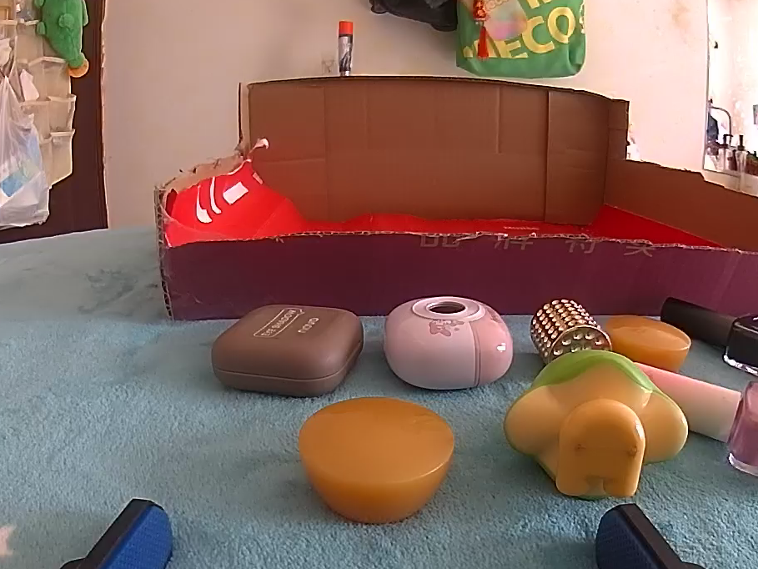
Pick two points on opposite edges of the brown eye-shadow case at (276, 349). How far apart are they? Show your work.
Actual span ≈ 5.0 cm
Edge pixels: (213, 345), (359, 355)
Span in pixels = √((359 − 213)² + (355 − 345)²) = 146 px
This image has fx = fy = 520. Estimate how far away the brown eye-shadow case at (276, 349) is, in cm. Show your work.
Distance from the camera = focal length × actual span / span in pixels = 520 × 5.0 / 146 = 17.8 cm
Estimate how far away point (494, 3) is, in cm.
95.5
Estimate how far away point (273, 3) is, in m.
1.042
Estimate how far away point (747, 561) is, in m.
0.096
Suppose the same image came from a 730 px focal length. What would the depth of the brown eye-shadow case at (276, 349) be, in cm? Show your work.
Distance from the camera = focal length × actual span / span in pixels = 730 × 5.0 / 146 = 25.0 cm
